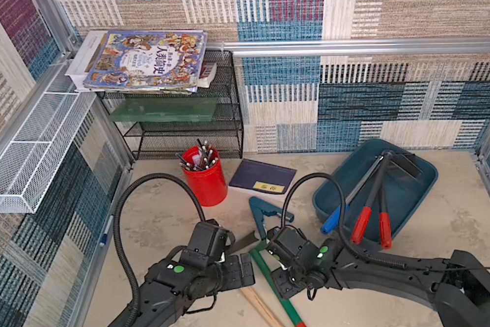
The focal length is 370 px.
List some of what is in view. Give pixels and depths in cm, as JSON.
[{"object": "black wire mesh shelf", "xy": [227, 119], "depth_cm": 97.7}, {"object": "green tray on shelf", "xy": [208, 106], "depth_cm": 103.7}, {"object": "dark blue notebook", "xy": [255, 179], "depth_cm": 115.8}]
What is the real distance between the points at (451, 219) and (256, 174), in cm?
60.2
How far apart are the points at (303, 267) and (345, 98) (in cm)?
61.5
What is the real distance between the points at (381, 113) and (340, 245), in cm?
64.6
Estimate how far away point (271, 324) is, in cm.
86.8
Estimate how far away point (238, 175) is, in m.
1.18
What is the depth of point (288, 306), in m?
0.89
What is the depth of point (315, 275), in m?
0.64
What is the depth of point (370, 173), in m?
1.10
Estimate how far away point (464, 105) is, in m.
1.15
